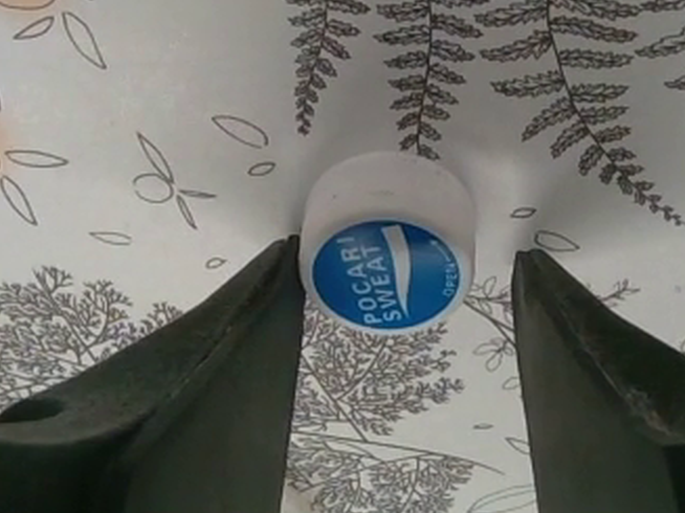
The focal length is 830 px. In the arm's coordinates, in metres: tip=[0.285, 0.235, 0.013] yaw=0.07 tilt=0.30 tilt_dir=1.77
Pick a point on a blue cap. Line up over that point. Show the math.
Blue cap: at (388, 264)
Where the gripper would land: (407, 261)
Offset right in the picture ≈ -0.002 m
Offset up in the picture ≈ 0.009 m
Picture right, in the arm's axes = (cos(yaw), sin(yaw)) = (cos(0.07), sin(0.07)) = (0.998, 0.070)
Picture up, in the arm's axes = (-sin(yaw), cos(yaw)) = (-0.070, 0.998)
Move = offset right × picture right + offset up × picture up = -0.002 × (0.998, 0.070) + 0.009 × (-0.070, 0.998) = (-0.003, 0.009) m
New position = tip + move = (0.285, 0.235) + (-0.003, 0.009) = (0.282, 0.244) m
Length of the move = √((-0.003)² + 0.009²) = 0.009 m
Already lined up (within 0.02 m)? 0.009 < 0.02, so yes
